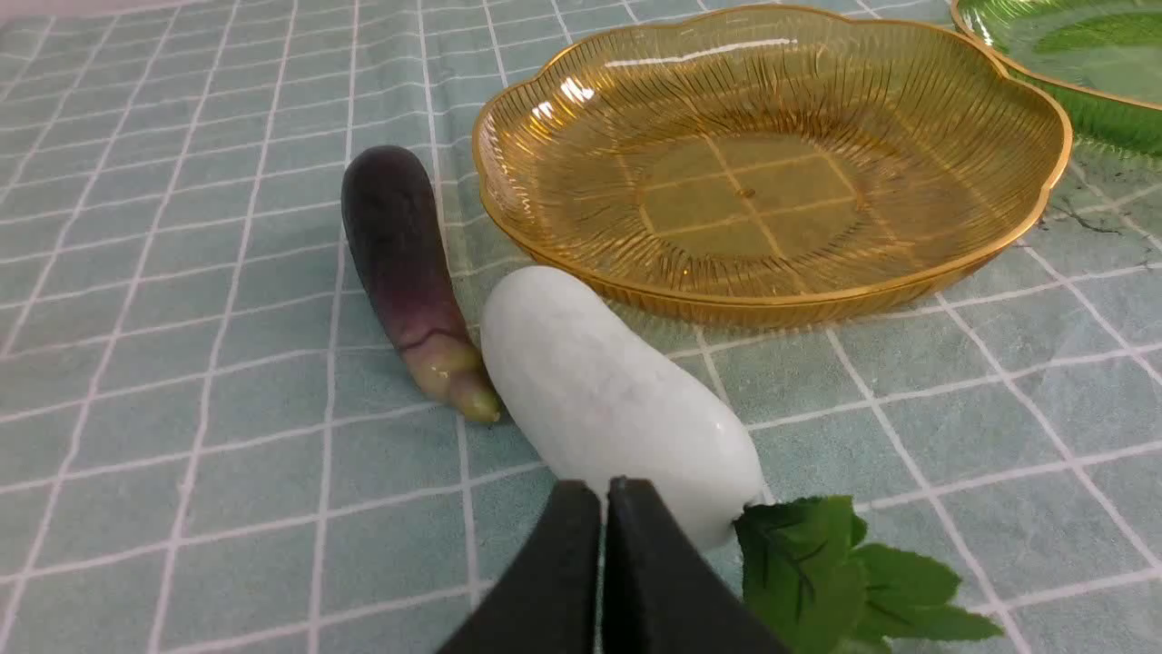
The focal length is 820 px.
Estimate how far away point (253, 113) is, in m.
0.497
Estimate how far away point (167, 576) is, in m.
0.259
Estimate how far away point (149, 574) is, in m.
0.260
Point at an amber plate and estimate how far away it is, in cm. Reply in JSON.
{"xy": [816, 303], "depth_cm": 27.6}
